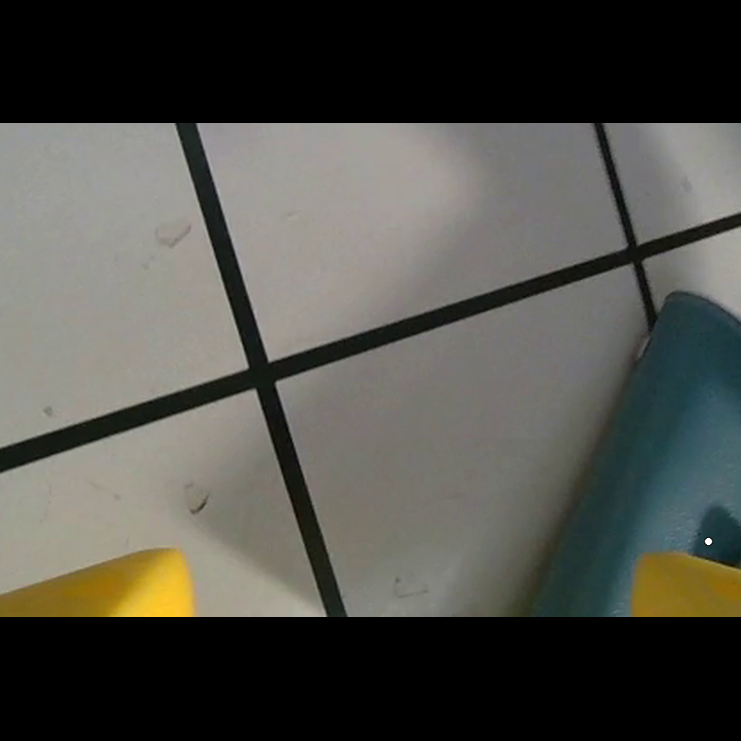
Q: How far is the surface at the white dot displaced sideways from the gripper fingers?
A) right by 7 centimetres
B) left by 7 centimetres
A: A
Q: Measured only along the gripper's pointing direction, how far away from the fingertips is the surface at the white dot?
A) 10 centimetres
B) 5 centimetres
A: B
